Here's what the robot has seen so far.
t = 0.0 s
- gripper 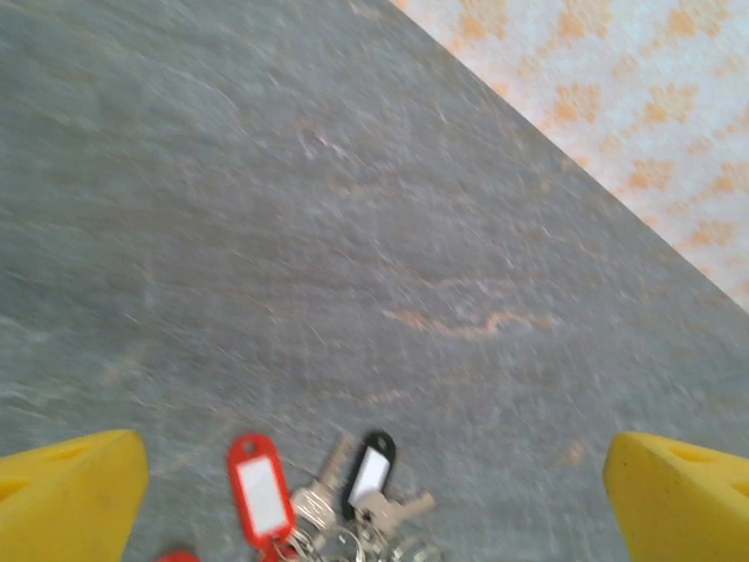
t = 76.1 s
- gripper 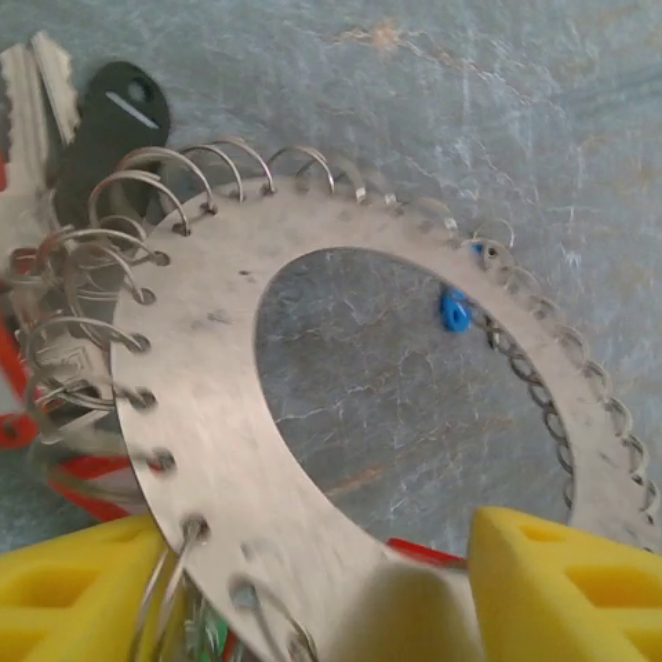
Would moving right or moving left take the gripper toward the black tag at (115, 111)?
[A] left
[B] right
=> A
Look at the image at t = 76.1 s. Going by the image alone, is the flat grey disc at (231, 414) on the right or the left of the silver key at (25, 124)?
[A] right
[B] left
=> A
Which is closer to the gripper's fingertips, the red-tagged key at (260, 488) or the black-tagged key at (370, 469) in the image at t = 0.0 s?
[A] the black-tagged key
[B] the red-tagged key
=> B
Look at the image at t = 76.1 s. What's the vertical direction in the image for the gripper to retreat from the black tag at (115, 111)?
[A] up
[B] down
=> B
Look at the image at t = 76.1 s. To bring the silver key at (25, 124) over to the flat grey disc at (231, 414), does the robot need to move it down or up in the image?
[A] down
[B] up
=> A
